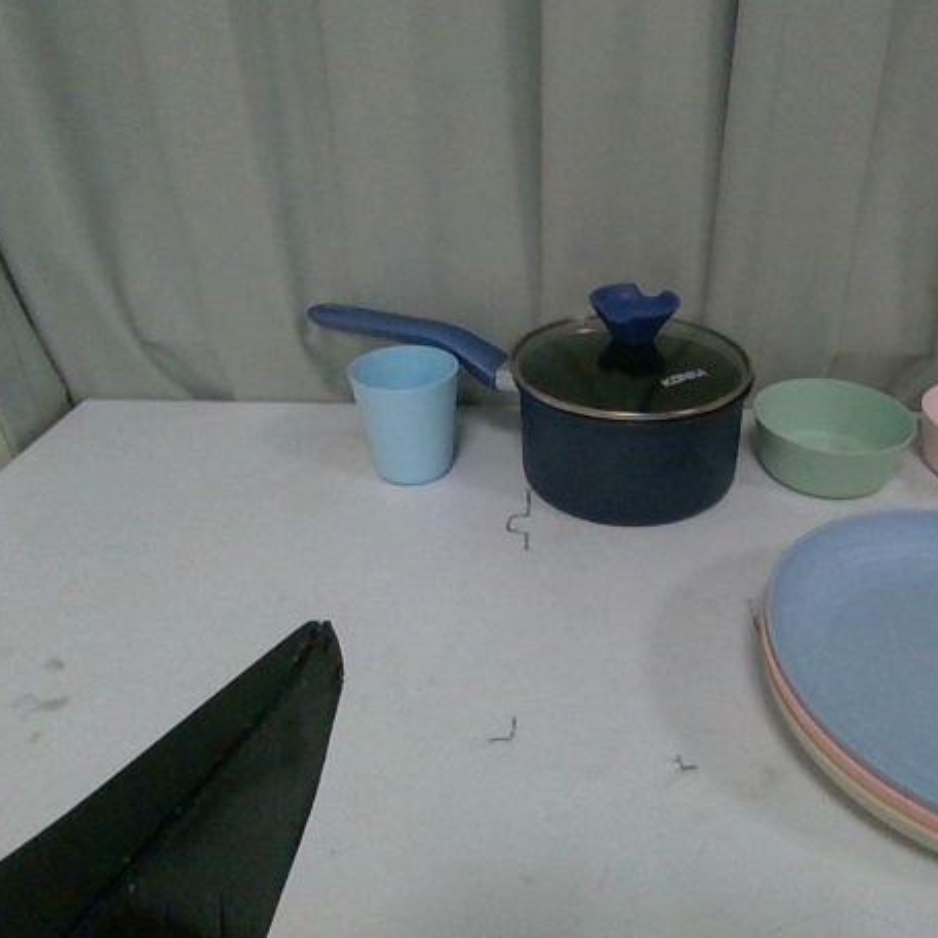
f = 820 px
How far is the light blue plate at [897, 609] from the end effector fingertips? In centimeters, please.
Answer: 41.4 centimeters
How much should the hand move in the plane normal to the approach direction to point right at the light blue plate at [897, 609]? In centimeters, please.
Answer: right by 17.3 centimeters, down by 24.3 centimeters
